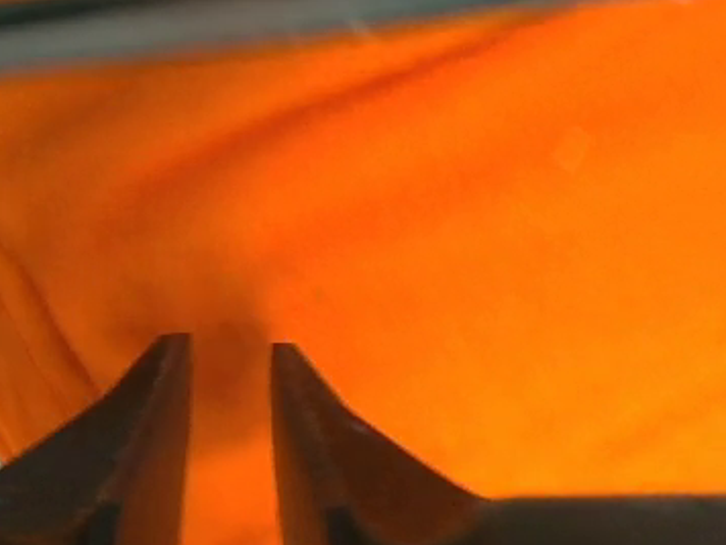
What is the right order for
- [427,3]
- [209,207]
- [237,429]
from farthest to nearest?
1. [237,429]
2. [209,207]
3. [427,3]

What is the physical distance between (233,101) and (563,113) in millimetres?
59

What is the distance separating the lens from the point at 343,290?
157mm

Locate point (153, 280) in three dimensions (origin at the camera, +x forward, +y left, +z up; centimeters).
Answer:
(14.9, 4.0, -0.2)

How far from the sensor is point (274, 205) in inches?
5.81

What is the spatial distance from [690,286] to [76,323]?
0.388 ft

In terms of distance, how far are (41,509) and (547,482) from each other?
133mm

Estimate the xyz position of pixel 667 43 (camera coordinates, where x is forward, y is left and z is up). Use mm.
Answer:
(147, -52, 40)

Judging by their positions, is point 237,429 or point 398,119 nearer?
point 398,119

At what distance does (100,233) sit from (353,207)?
4.7 centimetres

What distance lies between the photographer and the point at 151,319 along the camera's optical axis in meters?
0.152

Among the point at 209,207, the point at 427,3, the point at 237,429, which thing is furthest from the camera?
the point at 237,429

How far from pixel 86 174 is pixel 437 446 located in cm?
9.2

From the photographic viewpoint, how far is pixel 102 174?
0.453 ft

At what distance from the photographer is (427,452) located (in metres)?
0.175

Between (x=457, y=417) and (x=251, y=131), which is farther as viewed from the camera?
(x=457, y=417)

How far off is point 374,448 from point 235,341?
70mm

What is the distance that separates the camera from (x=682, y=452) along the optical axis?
181mm

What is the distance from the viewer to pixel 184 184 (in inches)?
5.60

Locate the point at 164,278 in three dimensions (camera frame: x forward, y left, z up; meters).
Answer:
(0.149, 0.038, -0.001)

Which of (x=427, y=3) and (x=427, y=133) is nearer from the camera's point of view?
(x=427, y=3)

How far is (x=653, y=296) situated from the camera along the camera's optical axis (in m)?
0.165

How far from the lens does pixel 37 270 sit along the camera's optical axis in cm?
14.3
